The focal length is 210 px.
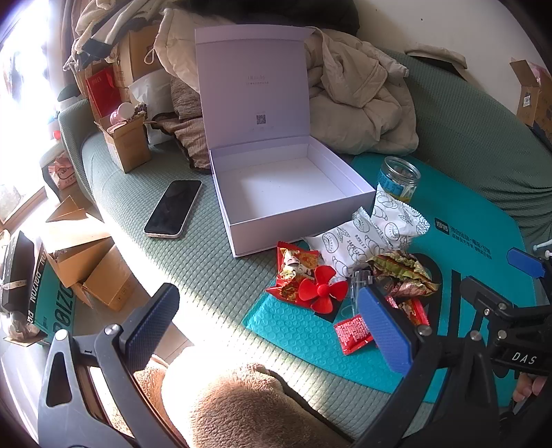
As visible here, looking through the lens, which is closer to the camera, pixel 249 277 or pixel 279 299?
pixel 279 299

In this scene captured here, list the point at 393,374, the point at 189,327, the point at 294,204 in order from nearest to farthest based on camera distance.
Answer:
the point at 393,374
the point at 189,327
the point at 294,204

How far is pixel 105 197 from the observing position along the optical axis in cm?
38.6

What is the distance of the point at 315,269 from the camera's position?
224 mm

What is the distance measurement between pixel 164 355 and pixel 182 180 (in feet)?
1.727

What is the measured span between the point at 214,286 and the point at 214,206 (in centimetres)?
15.1

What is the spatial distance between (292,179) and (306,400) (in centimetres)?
36.4

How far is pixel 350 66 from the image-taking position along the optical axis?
1.424 ft

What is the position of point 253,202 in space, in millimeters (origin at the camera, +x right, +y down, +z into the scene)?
(-39, -37, 355)

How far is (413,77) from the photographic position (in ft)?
1.372

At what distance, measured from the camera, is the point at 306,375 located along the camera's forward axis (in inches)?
7.19

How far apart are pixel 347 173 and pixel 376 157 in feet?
0.738

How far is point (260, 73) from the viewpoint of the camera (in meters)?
0.337

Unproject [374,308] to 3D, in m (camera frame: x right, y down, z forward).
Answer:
(0.048, 0.041, 0.090)

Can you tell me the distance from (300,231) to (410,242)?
0.150 meters

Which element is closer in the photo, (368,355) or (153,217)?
(368,355)

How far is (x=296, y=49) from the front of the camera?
0.330m

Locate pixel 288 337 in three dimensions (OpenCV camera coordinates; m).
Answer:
(0.014, 0.120, 0.201)

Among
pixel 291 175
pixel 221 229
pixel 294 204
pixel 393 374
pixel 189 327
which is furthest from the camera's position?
pixel 291 175

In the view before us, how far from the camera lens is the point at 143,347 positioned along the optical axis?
6.4 cm

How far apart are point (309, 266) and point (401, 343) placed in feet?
0.593

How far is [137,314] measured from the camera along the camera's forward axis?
0.073 m

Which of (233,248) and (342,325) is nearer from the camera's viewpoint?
(342,325)
